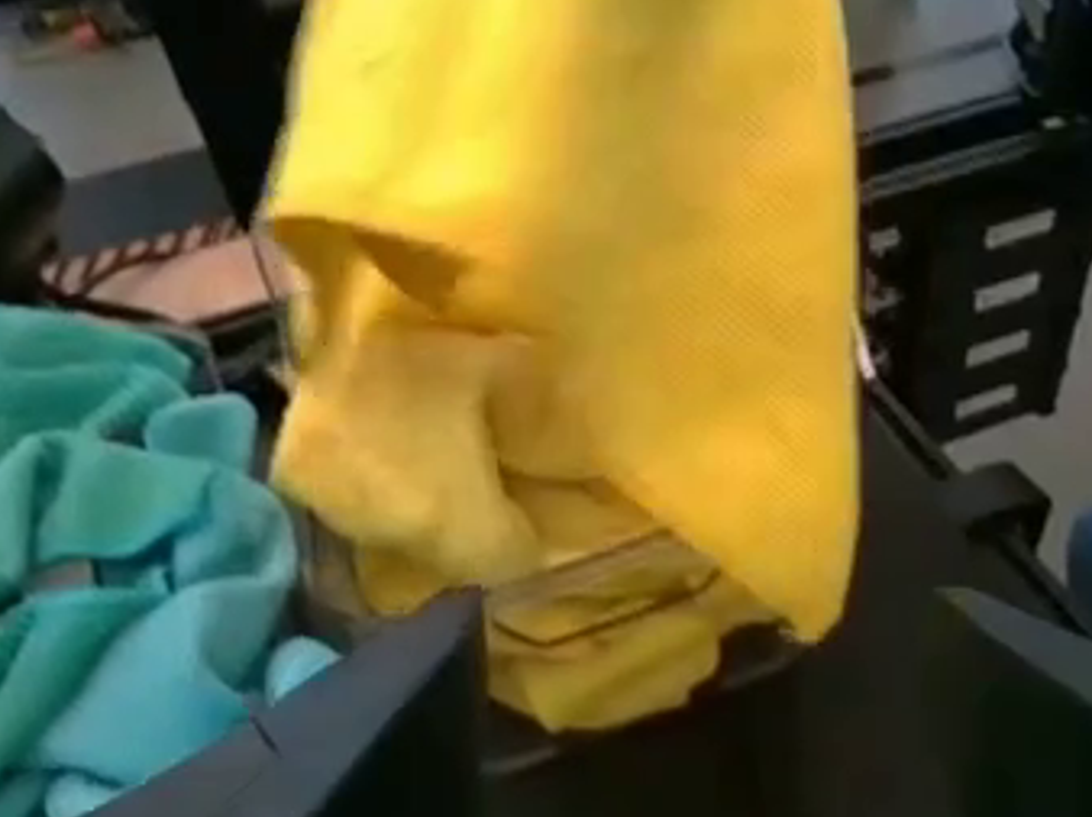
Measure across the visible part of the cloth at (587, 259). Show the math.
Actual span ≈ 16.9 cm
Endpoints: (295, 259), (854, 259)
Apparent span = 854 - 295 = 559 px
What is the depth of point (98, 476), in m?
0.309
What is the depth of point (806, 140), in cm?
28.8
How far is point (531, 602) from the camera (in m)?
0.315
